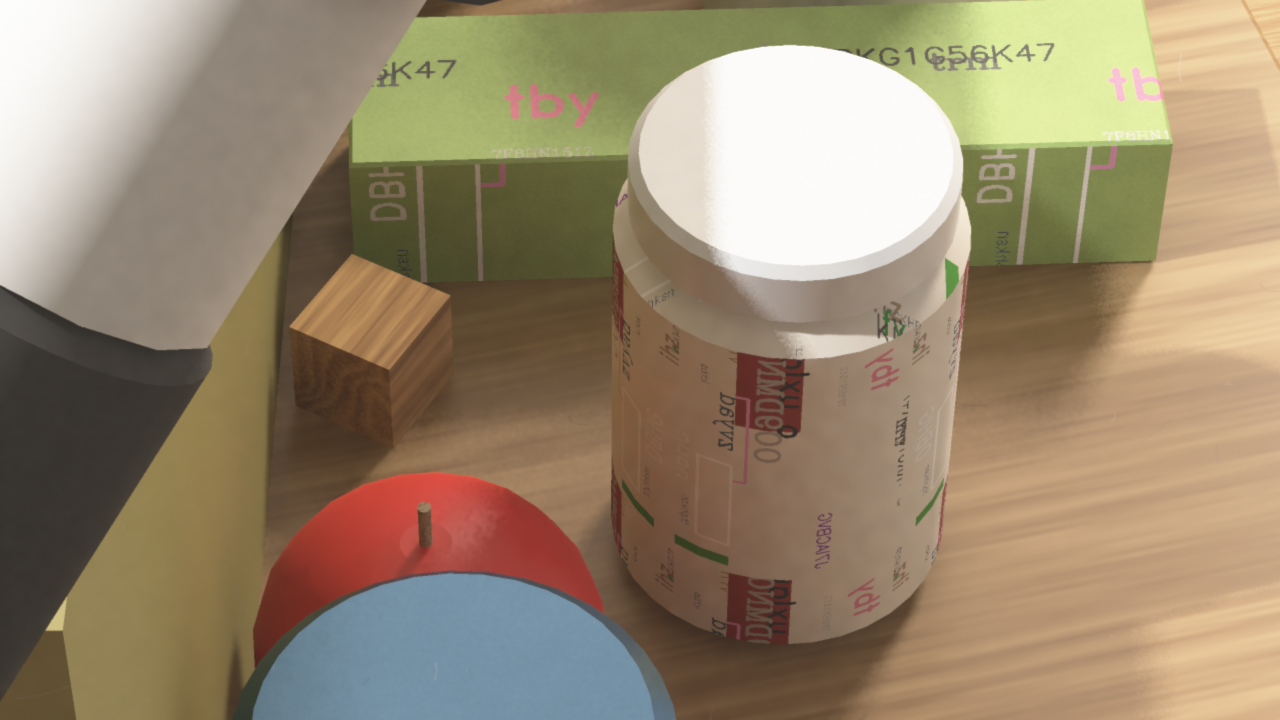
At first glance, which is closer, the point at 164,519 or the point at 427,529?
the point at 164,519

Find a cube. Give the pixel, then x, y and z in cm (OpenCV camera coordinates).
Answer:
[372, 350], at (-5.5, -0.2, 82.7)

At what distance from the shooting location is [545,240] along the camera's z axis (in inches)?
34.07

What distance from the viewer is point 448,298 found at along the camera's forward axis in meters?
0.84

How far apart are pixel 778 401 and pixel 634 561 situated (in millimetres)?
73

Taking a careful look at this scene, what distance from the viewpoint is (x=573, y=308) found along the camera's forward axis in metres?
0.87

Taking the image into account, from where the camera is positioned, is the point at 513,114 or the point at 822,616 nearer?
the point at 822,616

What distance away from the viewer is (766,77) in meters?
0.76

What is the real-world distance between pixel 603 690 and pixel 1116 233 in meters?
0.25

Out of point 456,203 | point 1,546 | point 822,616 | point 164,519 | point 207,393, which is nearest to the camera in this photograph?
point 1,546

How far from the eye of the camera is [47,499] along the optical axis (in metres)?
0.36

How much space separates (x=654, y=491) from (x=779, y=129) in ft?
0.26

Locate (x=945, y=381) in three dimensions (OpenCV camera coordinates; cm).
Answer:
(5.9, 0.4, 76.9)

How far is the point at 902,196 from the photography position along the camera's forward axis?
2.422ft

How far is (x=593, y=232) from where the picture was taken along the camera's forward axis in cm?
86.4

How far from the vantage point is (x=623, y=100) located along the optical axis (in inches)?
33.86

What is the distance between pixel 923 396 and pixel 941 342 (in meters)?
0.01

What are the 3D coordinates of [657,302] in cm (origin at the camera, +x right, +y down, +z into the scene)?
(0.3, -1.1, 74.5)

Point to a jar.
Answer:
(786, 342)
